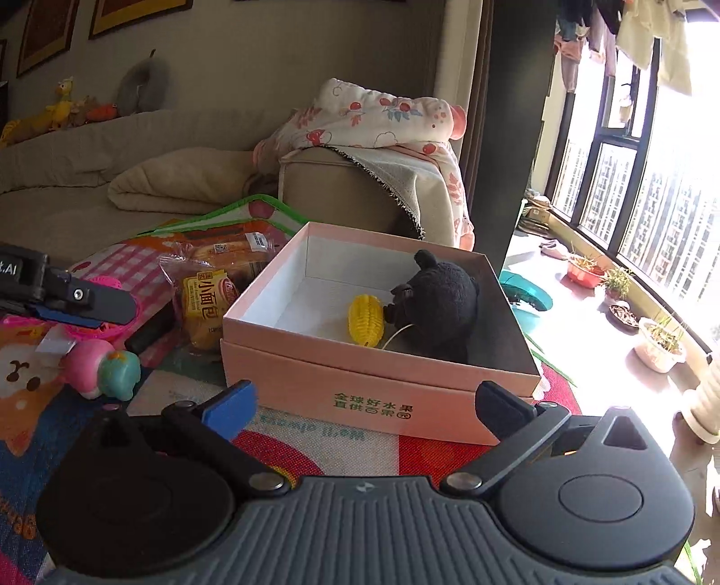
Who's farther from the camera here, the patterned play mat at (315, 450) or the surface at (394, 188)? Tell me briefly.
That would be the surface at (394, 188).
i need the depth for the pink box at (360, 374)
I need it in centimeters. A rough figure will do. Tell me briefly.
19 centimeters.
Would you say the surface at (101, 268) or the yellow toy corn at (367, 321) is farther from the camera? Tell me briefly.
the surface at (101, 268)
